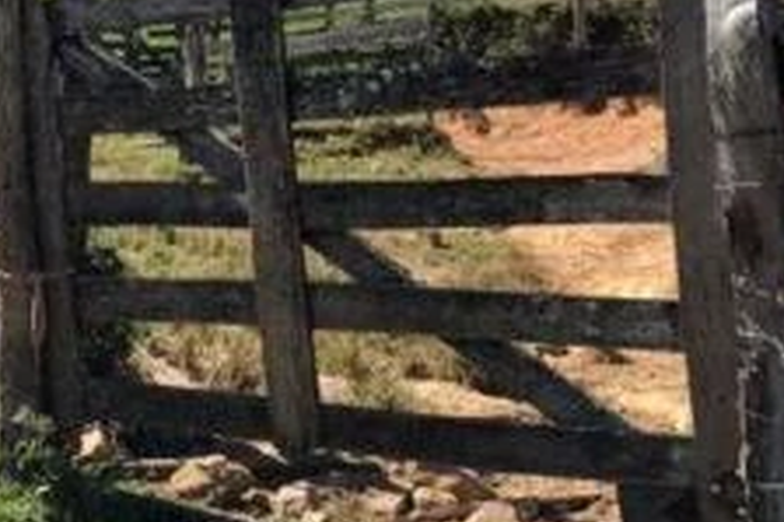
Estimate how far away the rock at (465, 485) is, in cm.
670.7
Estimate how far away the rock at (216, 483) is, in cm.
653.5
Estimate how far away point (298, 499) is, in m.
6.39
